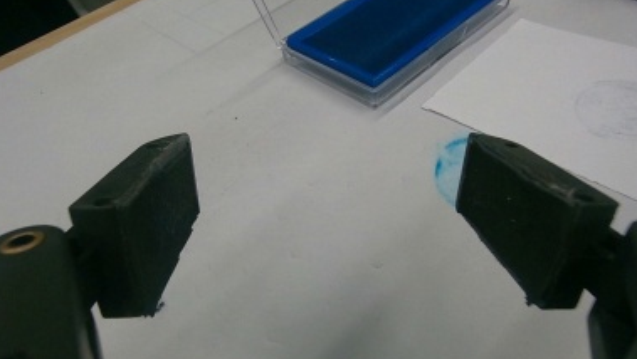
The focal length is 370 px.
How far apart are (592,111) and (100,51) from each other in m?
0.373

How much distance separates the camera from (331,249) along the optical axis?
0.525ft

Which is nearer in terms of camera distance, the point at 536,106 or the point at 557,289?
the point at 557,289

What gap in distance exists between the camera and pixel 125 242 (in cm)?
6.9

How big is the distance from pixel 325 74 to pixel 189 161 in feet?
0.498

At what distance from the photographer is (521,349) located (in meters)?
0.124

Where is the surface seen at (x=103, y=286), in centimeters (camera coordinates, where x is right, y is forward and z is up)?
(-4.3, 7.2, -2.2)

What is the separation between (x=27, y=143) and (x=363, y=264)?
0.826ft

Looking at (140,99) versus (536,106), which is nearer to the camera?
(536,106)

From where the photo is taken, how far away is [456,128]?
0.193 m

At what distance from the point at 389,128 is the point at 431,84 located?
4.3 cm

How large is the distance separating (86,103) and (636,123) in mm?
343

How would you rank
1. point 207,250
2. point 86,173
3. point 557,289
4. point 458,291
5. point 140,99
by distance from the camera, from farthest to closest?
point 140,99
point 86,173
point 207,250
point 458,291
point 557,289

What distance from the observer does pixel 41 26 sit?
139.8 centimetres

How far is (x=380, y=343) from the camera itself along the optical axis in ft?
0.435

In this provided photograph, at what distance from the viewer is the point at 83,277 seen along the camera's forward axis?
6.6 cm

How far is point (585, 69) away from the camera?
206 millimetres

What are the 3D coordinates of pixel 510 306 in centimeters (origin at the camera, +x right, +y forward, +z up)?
(7.0, 13.4, -4.6)

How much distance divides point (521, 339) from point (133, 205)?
0.130 metres

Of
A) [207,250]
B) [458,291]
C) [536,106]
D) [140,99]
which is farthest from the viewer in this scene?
[140,99]

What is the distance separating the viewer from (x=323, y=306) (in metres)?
0.144

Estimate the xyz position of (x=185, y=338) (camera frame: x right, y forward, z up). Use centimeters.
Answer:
(-5.3, 14.5, -6.4)
